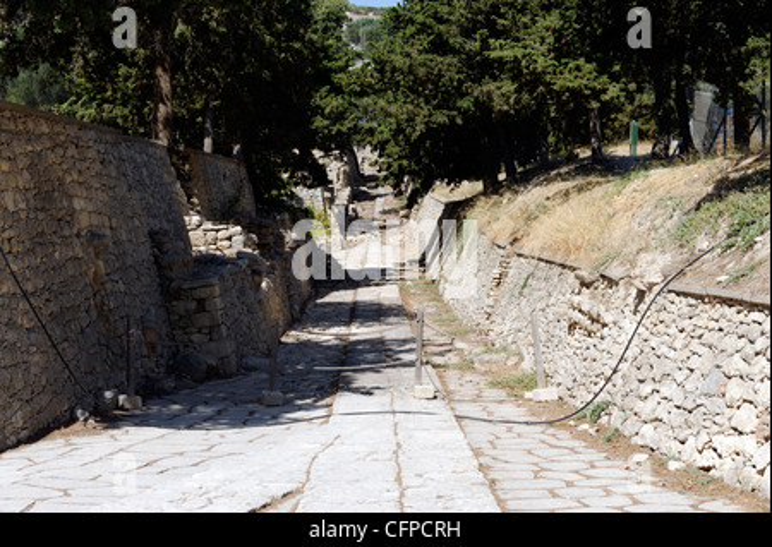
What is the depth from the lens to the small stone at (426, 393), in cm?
1043.0
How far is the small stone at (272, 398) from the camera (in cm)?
1054.7
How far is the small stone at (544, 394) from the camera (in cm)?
1068.8
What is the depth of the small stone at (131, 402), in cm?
940.6
